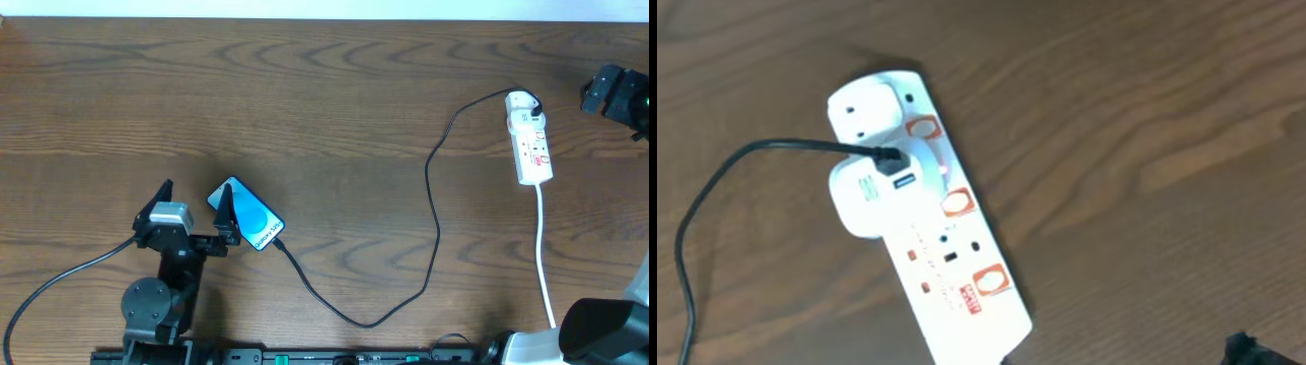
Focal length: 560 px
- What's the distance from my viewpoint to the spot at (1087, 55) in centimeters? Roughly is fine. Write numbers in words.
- Forty-one centimetres
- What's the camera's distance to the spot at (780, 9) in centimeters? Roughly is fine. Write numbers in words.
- Forty-two centimetres
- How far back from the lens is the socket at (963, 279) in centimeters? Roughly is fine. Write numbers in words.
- Thirty-five centimetres
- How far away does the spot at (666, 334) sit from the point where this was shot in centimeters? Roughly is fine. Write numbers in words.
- Thirty-eight centimetres
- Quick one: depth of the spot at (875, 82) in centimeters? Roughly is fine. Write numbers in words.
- Thirty-seven centimetres
